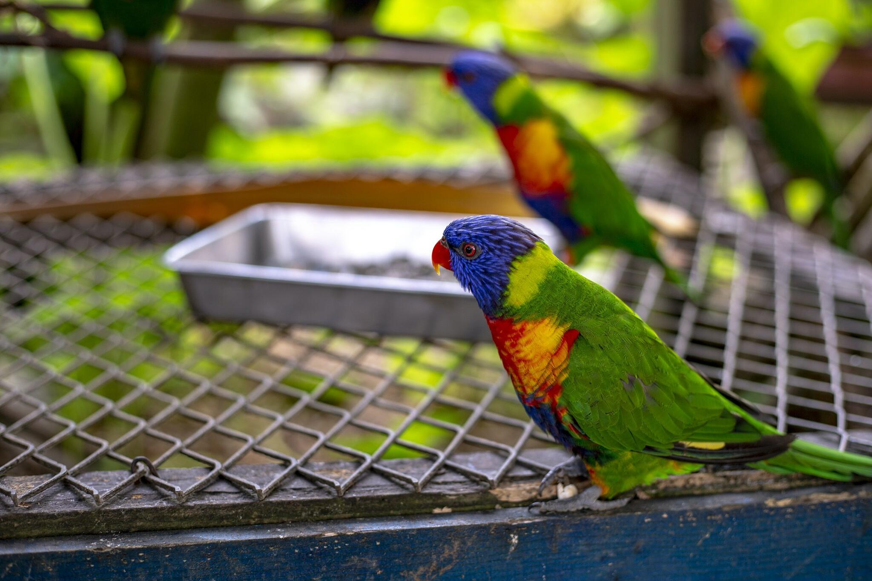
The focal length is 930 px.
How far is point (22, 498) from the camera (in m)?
0.418
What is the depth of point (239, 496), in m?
0.432
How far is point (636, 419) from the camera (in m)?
0.436
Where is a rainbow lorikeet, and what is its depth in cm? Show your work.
Position in the image: (555, 163)
Opposite edges: (460, 53), (688, 295)
Size in pixels = sqrt((688 - 460)^2 + (295 - 53)^2) = 332 px
Real size ≈ 23.6 cm
Depth = focal length * real size / size in pixels = 930 * 23.6 / 332 = 66.1 cm
